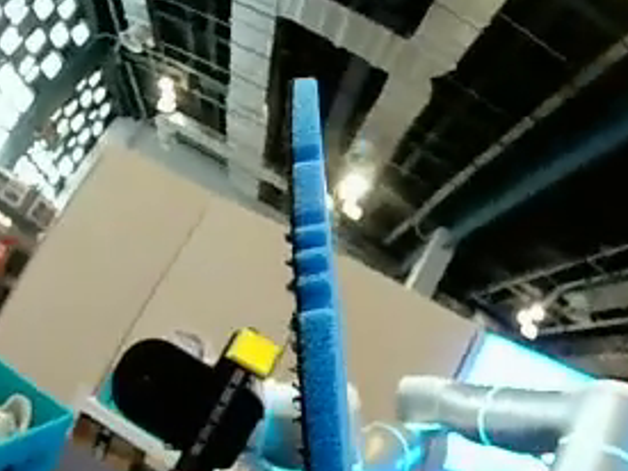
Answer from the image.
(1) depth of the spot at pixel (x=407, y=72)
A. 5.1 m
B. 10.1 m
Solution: A.
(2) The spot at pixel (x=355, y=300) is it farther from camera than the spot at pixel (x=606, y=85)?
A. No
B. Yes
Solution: A.
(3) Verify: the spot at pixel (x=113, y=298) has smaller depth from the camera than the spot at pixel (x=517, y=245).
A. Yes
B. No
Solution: A.
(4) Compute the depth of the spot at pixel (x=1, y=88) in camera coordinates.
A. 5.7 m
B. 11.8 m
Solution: A.
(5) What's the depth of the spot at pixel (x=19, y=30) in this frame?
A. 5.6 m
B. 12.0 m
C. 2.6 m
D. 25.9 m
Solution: A.
